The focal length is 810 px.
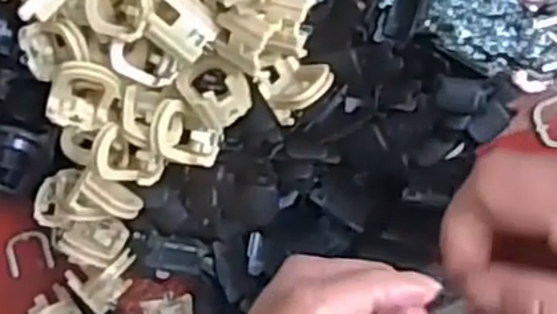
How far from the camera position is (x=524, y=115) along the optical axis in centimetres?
30.3

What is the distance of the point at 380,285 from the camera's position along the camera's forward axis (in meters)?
0.23

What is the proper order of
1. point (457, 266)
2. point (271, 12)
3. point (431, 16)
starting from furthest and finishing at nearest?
point (431, 16)
point (271, 12)
point (457, 266)

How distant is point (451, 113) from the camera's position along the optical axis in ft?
0.98

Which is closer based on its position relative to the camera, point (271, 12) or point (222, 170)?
point (271, 12)

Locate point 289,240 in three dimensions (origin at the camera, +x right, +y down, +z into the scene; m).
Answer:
(0.004, 0.031, 0.308)

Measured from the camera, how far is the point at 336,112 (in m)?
0.30

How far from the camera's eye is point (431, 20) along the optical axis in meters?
0.30

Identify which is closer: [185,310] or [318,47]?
[318,47]

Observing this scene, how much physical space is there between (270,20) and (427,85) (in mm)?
68

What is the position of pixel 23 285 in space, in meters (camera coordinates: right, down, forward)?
(-0.105, 0.053, 0.346)

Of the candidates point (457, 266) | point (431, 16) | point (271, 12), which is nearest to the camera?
point (457, 266)

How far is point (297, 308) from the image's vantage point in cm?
22.4

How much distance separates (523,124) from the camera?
30.3cm

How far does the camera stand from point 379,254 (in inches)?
12.25

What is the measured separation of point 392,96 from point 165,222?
104mm

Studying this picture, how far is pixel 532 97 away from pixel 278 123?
0.319ft

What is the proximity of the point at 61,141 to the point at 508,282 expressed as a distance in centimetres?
17.4

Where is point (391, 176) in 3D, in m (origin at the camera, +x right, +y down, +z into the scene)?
(0.043, 0.007, 0.304)

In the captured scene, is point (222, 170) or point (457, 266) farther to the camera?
point (222, 170)

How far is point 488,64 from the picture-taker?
0.30m

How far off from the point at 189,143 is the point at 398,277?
0.11 meters

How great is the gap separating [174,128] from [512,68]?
0.13 meters
